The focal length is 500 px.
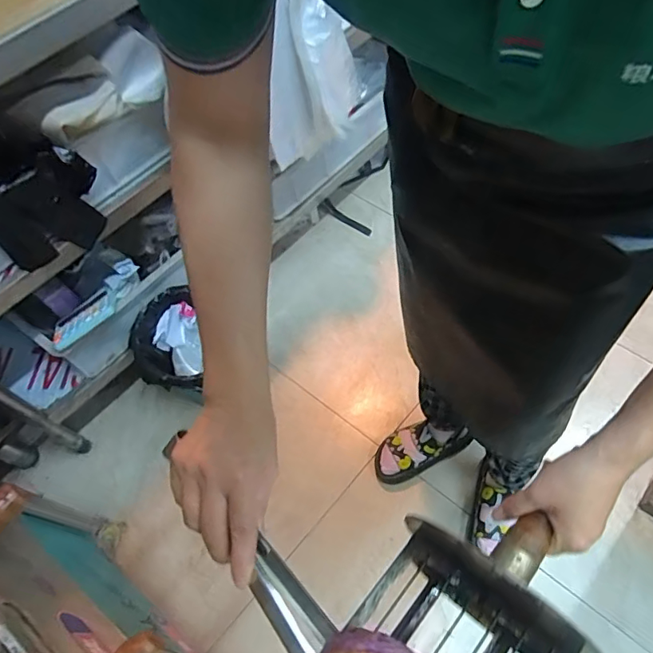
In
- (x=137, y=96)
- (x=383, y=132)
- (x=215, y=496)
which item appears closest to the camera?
(x=215, y=496)

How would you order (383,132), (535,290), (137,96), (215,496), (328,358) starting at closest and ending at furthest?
(215,496) → (535,290) → (137,96) → (328,358) → (383,132)

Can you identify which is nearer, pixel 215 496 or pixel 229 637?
pixel 215 496

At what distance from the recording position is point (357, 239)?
4.961 feet

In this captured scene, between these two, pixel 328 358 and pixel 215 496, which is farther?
pixel 328 358

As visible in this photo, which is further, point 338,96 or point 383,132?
point 383,132

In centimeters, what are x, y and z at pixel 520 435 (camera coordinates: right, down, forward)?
(29.2, 16.4, 70.7)

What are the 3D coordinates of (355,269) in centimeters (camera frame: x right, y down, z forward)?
(9.0, -15.6, 146.0)

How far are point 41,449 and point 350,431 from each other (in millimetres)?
745

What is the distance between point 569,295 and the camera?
1.787 feet

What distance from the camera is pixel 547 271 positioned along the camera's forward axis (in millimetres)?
555

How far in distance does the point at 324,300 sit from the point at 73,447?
0.732 meters

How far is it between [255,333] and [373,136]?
114.5 cm

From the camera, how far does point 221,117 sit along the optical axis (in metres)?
0.385

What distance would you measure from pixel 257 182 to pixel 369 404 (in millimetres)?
868

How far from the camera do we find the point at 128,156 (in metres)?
0.979

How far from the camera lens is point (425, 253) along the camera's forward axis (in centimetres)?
65.6

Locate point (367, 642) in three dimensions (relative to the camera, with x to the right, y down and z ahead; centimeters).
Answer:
(2.8, 21.8, 31.7)

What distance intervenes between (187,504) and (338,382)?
0.906 metres

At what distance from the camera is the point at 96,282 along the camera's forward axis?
3.747ft

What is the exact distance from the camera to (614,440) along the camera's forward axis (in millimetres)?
351

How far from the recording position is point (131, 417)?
4.158ft

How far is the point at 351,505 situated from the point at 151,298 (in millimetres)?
640
